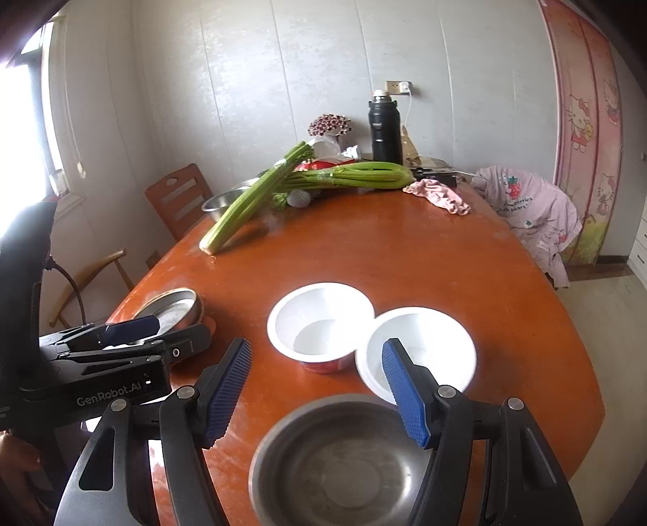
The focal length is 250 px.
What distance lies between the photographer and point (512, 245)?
0.38m

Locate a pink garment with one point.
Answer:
(530,211)

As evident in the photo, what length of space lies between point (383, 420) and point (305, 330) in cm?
15.2

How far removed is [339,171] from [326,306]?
1.469 ft

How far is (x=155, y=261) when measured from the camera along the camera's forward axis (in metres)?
1.24

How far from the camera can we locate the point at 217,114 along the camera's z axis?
3.439 feet

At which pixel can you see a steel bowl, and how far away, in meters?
(344, 465), 0.173 meters

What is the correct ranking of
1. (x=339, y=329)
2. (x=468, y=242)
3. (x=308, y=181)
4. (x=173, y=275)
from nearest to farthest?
(x=339, y=329) → (x=468, y=242) → (x=173, y=275) → (x=308, y=181)

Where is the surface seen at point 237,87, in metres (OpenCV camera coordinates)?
(-0.414, -0.964, 0.952)

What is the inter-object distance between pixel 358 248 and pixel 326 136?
76.0 centimetres

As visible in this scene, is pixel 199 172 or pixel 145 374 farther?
pixel 199 172

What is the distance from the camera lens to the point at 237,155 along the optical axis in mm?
1197

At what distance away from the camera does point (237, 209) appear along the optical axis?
0.52 m

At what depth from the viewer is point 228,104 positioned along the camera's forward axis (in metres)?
1.01

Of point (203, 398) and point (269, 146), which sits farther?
point (269, 146)

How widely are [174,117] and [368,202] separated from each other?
1.28 m

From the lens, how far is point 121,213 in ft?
3.18

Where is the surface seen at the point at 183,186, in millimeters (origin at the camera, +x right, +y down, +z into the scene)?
(-772, -515, 1208)

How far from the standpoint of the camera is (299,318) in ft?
0.98
